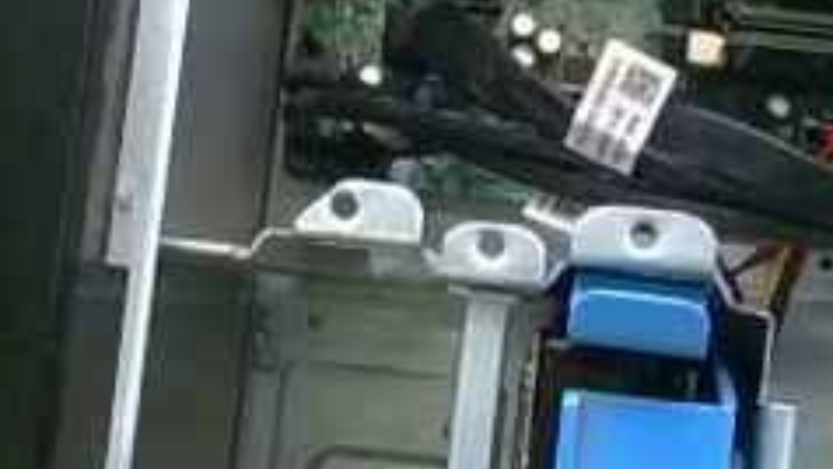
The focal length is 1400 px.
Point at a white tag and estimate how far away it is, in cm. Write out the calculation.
Pixel: (624, 99)
Endpoints: (591, 160), (645, 53)
Size in the image = sqrt((645 - 591)^2 + (160 - 53)^2) = 120 px
True size ≈ 2.0 cm
Depth = focal length * true size / size in the image = 1400 * 2.0 / 120 = 23.3 cm
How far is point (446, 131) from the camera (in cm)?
25.8
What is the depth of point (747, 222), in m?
0.245
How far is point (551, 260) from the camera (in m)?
0.173
